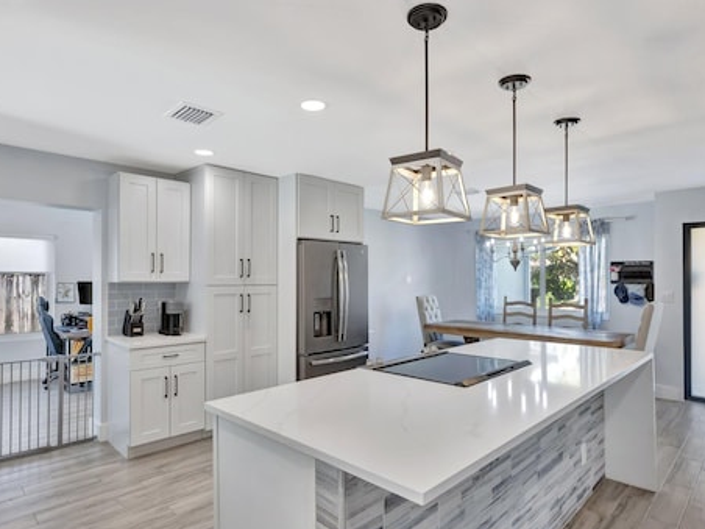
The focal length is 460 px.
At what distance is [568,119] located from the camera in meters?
2.79

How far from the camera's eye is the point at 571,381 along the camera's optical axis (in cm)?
208

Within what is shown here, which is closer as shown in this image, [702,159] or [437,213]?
[437,213]

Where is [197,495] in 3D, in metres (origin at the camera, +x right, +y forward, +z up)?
(-0.97, 2.78, -1.44)

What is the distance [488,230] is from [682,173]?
293 centimetres

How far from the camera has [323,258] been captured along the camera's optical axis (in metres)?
4.21

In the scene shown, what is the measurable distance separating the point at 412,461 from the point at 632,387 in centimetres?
248

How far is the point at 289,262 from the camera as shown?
13.6 ft

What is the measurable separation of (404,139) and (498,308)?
494cm

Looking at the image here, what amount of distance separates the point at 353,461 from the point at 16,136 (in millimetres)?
3201

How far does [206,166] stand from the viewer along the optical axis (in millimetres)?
3817

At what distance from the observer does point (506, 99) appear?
2.50 m

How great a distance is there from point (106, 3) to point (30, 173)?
234 centimetres

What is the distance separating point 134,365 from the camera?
11.1ft

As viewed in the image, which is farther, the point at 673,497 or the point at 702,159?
the point at 702,159

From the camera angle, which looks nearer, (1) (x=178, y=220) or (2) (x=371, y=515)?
(2) (x=371, y=515)

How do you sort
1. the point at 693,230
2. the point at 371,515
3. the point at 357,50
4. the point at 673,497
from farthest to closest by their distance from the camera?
the point at 693,230 > the point at 673,497 > the point at 357,50 > the point at 371,515

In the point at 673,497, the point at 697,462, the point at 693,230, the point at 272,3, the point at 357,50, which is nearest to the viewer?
the point at 272,3

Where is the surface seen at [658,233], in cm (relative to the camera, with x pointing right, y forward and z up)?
(335, 514, 33)

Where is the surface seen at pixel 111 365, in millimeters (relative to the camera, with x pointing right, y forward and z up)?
(-1983, 3664, -834)

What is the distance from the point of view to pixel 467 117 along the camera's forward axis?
2.77 metres

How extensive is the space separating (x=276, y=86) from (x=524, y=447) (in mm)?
2113

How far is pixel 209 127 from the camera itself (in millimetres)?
2887
